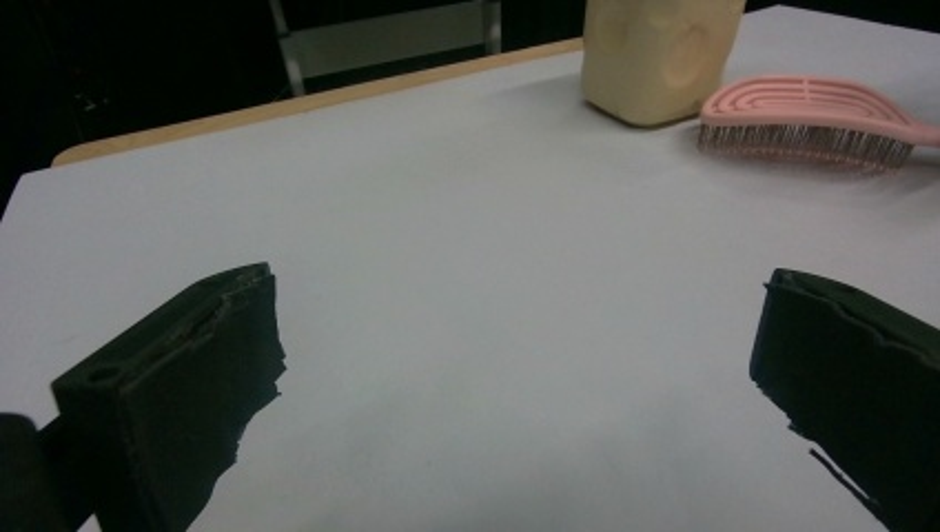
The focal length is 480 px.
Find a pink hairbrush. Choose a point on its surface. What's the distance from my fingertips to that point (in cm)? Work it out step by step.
Where the fingertips would meet: pixel (513, 294), depth ≈ 11.2 cm
Pink hairbrush: pixel (779, 116), depth ≈ 28.6 cm
Forward = object depth - fingertip depth = 28.6 - 11.2 = 17.4 cm
Right of the fingertips ≈ 17.7 cm
Down from the fingertips ≈ -9.7 cm
Distance = √(forward² + right² + down²) = √(17.4² + 17.7² + (-9.7)²) = 26.6 cm
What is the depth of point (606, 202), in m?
0.27
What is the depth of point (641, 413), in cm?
16.9
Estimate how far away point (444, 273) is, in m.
0.23
